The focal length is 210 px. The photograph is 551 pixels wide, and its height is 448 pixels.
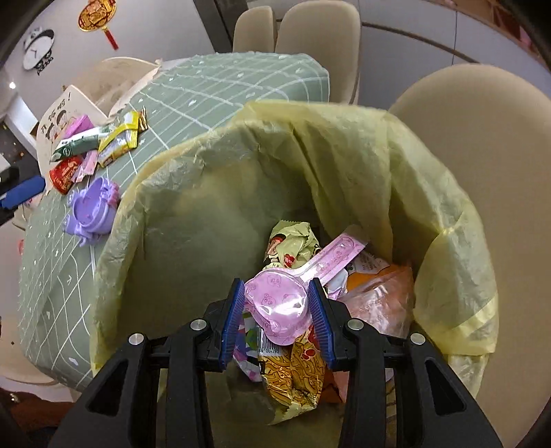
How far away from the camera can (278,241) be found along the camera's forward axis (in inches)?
5.46

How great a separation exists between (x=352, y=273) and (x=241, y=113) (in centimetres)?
12.6

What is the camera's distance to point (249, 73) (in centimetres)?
28.0

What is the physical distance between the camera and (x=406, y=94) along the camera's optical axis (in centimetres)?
14.8

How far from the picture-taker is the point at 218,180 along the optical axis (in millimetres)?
117

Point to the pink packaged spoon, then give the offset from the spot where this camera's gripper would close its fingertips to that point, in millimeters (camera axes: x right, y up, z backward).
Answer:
(279, 303), offset (1, -3, 18)

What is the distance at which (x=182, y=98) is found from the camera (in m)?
0.29

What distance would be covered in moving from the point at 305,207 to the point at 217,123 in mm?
150

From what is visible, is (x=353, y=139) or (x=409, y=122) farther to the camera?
(x=409, y=122)

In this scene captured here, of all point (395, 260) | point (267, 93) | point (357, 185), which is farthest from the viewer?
point (267, 93)

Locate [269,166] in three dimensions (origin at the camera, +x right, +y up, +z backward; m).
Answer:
(-0.004, 0.040, -0.127)

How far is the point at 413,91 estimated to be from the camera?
13.6 cm

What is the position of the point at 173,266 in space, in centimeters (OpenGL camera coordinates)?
(-6.0, -2.0, -11.4)

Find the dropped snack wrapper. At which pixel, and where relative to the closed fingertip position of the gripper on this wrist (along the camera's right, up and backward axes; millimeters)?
[293,248], offset (10, 26, -5)

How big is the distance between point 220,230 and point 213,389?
0.11 m

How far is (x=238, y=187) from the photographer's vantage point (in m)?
0.13

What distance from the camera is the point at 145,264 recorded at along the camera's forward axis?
99mm

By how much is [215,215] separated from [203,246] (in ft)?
0.07

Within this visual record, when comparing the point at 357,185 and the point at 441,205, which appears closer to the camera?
the point at 441,205
